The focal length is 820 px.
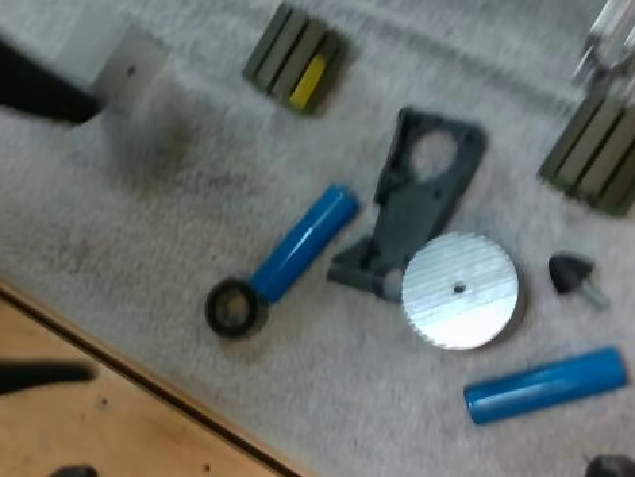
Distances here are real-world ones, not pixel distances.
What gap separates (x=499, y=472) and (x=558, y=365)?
5.5 centimetres

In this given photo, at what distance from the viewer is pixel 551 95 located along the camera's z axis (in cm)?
38.7

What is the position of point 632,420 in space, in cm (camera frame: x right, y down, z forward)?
(13.2, 7.7, 34.7)

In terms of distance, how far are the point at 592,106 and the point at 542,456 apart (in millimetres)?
150

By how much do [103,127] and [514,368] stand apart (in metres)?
0.26

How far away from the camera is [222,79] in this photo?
44.9 cm

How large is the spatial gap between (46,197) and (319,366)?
193 mm

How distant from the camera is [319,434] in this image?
39.1cm

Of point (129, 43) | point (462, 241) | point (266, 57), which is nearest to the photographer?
point (462, 241)

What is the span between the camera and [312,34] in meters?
0.40

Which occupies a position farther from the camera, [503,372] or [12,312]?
[12,312]

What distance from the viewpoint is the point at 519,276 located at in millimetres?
371

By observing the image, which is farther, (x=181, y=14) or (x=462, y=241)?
(x=181, y=14)

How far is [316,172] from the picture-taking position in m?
0.42

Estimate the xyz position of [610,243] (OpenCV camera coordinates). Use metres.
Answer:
(0.128, 0.003, 0.365)

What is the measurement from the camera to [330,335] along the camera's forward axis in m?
0.40

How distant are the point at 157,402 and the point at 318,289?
10.3cm

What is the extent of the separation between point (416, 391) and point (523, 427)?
0.163 ft

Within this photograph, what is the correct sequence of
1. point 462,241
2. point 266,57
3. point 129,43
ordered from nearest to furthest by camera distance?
1. point 462,241
2. point 266,57
3. point 129,43

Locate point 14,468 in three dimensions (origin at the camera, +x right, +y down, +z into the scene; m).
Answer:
(-0.165, 0.125, 0.442)

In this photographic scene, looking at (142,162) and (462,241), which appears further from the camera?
(142,162)

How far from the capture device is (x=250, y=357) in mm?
411

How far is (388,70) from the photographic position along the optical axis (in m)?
0.42
